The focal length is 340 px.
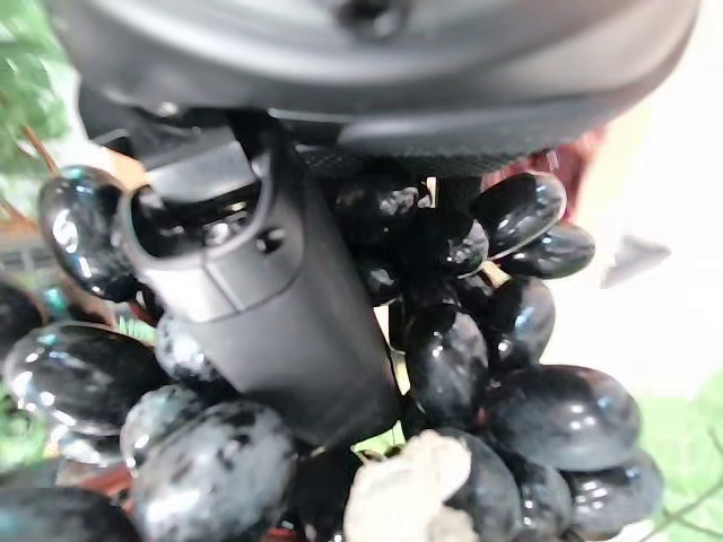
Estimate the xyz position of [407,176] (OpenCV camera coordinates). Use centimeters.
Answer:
(1.1, -2.5, 8.0)

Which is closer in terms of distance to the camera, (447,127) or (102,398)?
(447,127)

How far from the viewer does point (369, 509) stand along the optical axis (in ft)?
0.229

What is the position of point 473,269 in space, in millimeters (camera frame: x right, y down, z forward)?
(29, -3, 86)

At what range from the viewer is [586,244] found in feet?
0.324

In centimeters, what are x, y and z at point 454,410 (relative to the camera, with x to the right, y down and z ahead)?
(2.3, 3.1, 8.2)

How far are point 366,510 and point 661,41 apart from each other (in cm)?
9.4

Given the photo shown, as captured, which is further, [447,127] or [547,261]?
[547,261]

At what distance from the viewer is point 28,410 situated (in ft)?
0.240

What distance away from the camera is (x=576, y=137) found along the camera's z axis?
55mm

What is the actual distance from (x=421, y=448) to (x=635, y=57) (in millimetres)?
77

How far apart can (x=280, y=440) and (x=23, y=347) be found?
0.190 feet

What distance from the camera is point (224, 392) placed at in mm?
74

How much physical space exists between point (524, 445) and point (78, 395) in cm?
9.9

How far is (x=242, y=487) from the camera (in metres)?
0.062

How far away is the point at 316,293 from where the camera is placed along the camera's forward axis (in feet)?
0.208

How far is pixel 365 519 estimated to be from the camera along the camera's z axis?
0.228 ft

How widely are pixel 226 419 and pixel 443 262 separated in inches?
2.36

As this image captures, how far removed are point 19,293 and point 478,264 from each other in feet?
0.358

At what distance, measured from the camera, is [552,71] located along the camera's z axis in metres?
0.045
